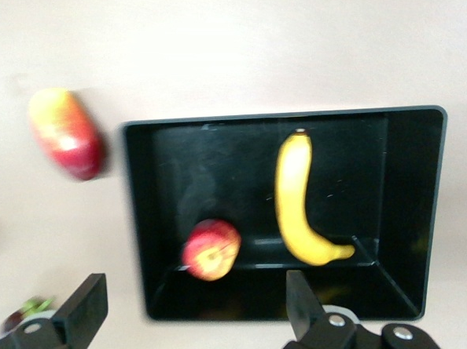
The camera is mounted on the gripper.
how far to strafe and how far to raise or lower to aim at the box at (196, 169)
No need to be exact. left 19 millimetres; up 33 millimetres
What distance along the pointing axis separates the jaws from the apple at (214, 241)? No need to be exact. about 206 millimetres
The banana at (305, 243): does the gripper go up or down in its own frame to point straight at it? down
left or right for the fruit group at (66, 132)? left
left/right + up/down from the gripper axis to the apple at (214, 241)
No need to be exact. right 5 millimetres; down 51 millimetres
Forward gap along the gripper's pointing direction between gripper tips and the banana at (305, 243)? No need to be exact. about 225 millimetres
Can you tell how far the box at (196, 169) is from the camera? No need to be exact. about 415 millimetres
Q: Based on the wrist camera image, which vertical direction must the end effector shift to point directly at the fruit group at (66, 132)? up
